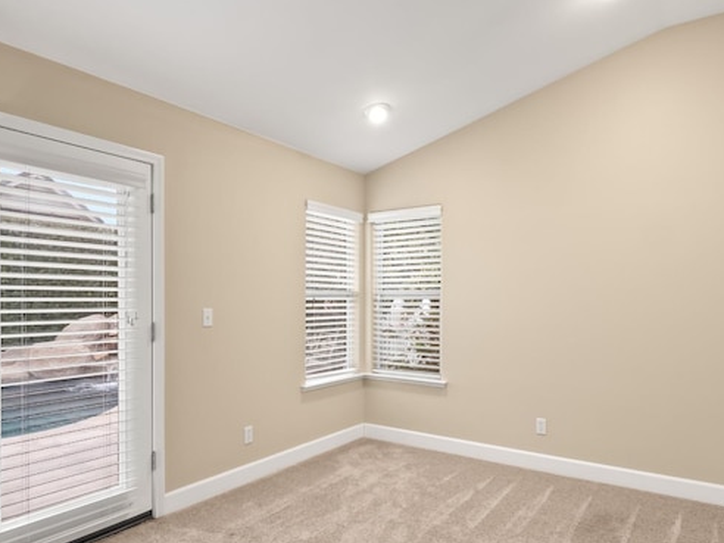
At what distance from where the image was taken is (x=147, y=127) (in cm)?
290

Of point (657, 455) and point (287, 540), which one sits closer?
point (287, 540)

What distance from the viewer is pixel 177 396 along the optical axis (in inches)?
117

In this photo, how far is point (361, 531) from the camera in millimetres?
2628

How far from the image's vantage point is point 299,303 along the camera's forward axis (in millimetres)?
3905

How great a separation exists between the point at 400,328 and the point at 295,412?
1.21 m

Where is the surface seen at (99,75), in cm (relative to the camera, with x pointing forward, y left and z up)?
(267, 137, 101)

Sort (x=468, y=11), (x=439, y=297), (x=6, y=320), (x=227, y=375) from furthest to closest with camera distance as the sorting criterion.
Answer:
(x=439, y=297)
(x=227, y=375)
(x=468, y=11)
(x=6, y=320)

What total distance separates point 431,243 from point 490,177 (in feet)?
2.38

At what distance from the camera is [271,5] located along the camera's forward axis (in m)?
2.46

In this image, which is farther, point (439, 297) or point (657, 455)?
point (439, 297)

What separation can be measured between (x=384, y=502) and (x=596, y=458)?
5.10ft

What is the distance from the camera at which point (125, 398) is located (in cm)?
272

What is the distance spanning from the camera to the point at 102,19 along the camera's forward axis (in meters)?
2.33

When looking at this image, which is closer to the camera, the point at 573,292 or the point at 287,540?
the point at 287,540

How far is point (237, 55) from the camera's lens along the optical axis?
2.76 m

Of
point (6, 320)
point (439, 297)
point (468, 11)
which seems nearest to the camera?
point (6, 320)

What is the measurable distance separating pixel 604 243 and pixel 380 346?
209 centimetres

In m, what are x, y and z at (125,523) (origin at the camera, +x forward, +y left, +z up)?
(2.68, 1.31, -1.40)

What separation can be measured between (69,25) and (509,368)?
3.38 meters

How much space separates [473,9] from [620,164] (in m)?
1.50

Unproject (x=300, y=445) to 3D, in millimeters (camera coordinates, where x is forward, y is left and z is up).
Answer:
(3813, 481, -1379)

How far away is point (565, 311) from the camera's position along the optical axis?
138 inches
